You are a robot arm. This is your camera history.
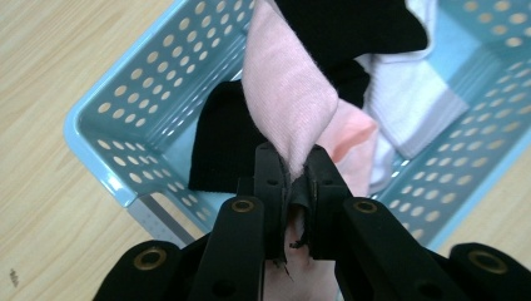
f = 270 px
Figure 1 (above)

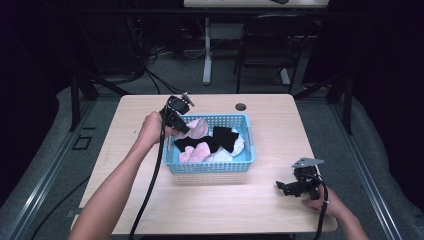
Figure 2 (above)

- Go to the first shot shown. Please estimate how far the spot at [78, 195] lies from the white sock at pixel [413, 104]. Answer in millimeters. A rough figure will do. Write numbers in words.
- three hundred four millimetres
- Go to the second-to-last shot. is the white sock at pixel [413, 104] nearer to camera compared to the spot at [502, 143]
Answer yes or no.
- no
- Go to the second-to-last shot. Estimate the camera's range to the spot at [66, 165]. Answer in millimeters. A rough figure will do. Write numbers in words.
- two hundred forty-three millimetres
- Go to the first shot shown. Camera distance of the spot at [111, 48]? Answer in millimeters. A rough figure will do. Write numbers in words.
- two hundred fifty millimetres
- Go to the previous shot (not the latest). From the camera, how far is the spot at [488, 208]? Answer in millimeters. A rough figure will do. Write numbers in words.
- two hundred thirty-six millimetres
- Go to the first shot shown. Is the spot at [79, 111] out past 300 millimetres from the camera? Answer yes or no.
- no
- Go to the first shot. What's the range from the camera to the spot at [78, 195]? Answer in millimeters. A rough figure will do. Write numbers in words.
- two hundred forty-one millimetres
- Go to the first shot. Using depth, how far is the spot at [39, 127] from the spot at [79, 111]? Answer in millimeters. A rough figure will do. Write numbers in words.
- one hundred twenty-seven millimetres
